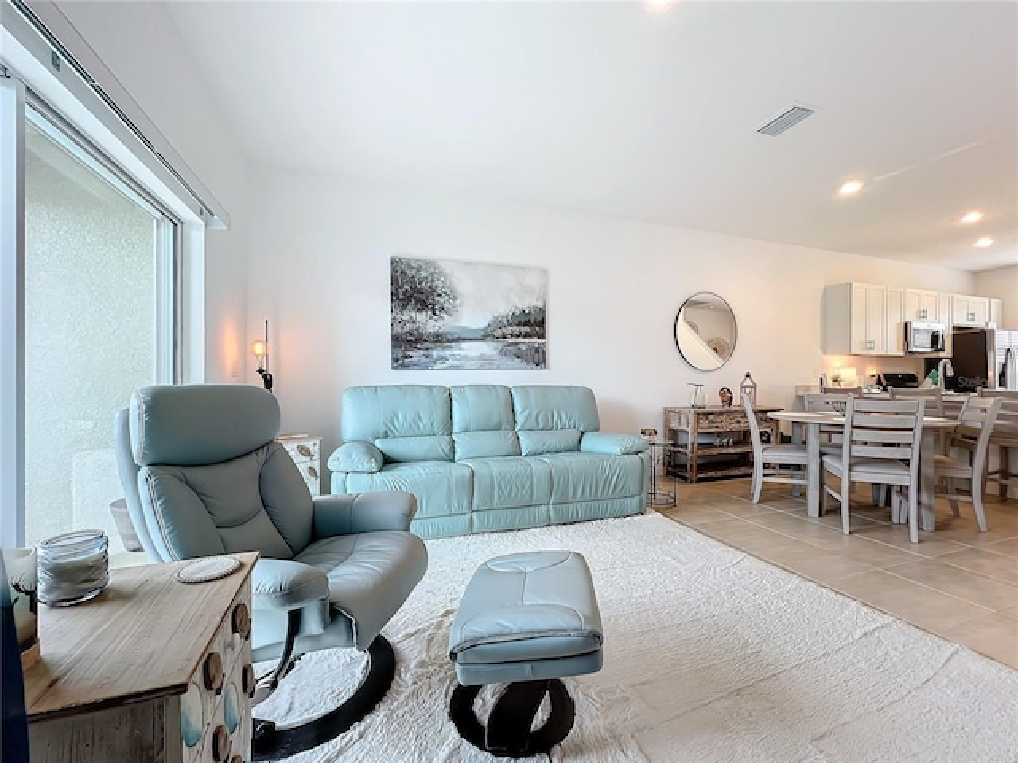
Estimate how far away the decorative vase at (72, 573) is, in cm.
88.6
